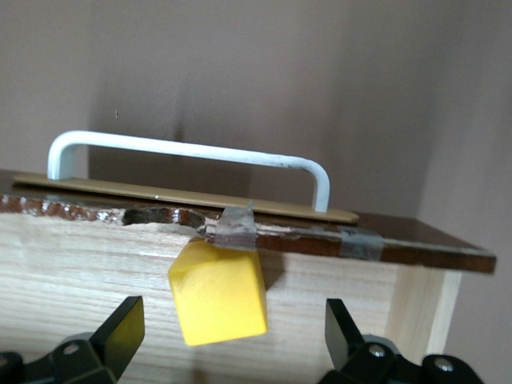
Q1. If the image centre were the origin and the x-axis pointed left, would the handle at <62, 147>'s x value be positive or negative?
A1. positive

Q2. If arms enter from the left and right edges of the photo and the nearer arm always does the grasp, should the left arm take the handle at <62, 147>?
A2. yes

